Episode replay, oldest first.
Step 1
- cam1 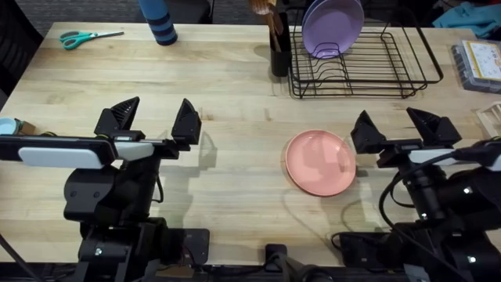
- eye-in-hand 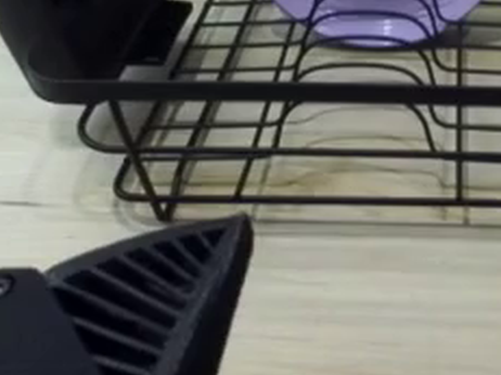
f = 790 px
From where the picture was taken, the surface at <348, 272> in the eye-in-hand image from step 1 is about 375 mm away.
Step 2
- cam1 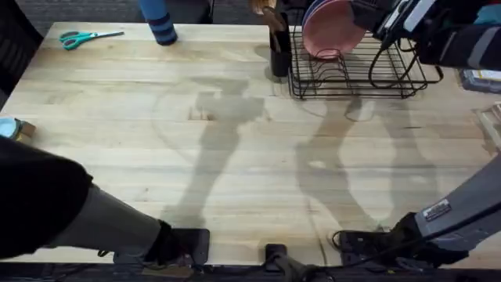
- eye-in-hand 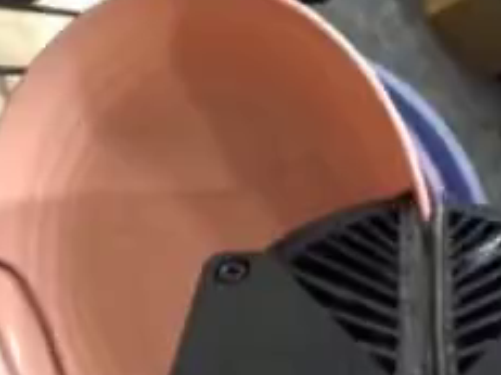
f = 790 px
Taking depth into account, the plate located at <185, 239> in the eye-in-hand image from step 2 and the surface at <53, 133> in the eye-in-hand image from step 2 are 52 mm apart.
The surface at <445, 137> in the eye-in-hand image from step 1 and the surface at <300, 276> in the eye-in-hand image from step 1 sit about 122 mm from each other.
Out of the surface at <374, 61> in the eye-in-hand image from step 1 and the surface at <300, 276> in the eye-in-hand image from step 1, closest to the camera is the surface at <300, 276> in the eye-in-hand image from step 1.
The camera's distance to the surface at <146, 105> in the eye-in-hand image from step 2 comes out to 246 mm.
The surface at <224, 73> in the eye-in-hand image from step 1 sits 506 mm from the camera.
